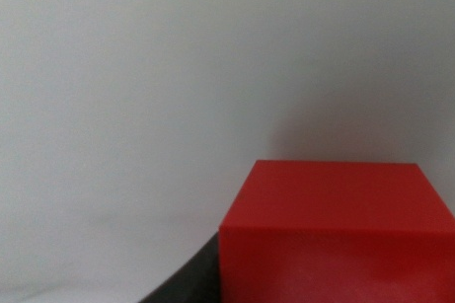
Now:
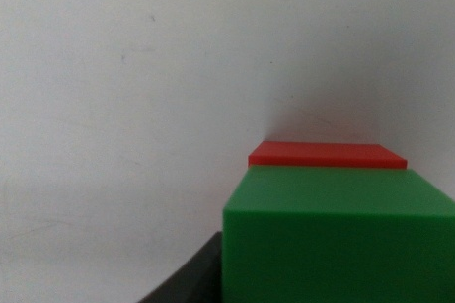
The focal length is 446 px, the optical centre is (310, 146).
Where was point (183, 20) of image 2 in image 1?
out of view
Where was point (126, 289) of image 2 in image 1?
out of view
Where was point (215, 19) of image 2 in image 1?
out of view
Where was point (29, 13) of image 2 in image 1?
out of view
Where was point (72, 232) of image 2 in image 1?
out of view
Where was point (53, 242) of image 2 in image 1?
out of view
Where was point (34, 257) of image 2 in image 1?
out of view
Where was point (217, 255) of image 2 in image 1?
on the gripper
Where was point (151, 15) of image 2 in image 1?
out of view
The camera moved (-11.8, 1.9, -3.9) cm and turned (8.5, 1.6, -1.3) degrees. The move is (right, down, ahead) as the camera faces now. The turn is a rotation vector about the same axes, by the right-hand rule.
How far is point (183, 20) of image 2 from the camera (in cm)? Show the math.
Match in image 1: out of view, so can't triangulate
Depth: about 17.6 cm
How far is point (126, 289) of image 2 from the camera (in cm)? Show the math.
Match in image 1: out of view, so can't triangulate
Depth: about 19.6 cm
